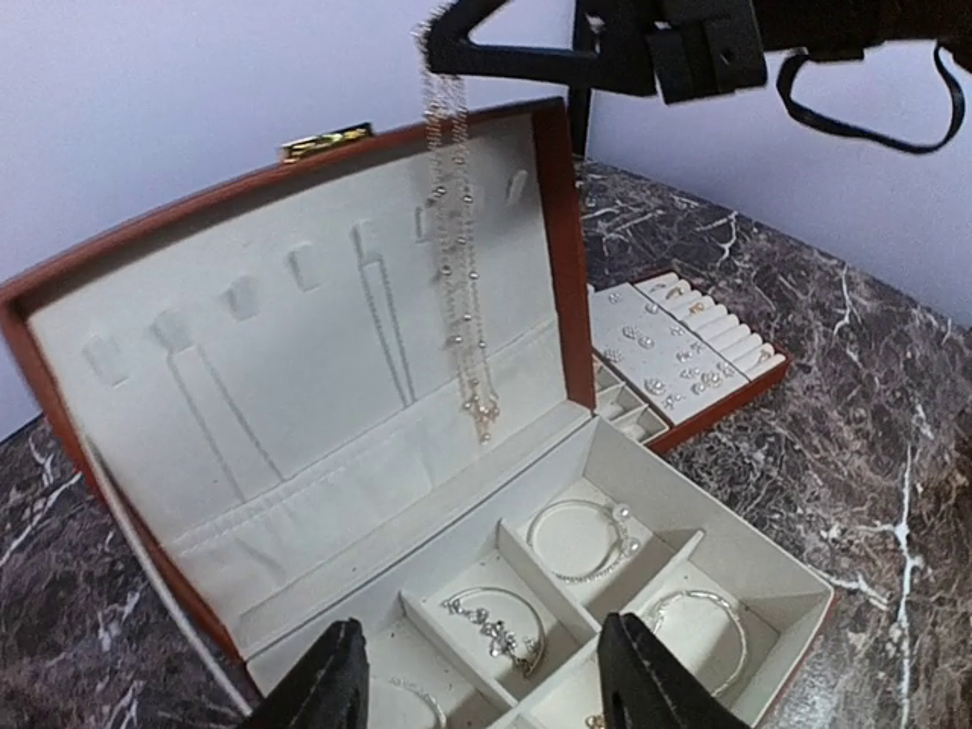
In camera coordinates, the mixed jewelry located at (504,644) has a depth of 24.7 cm.
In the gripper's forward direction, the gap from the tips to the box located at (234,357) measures 9.3 cm.
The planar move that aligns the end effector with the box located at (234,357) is 8.6 cm to the left and 2.1 cm up.
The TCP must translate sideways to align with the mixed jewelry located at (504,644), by 1.4 cm to the right.
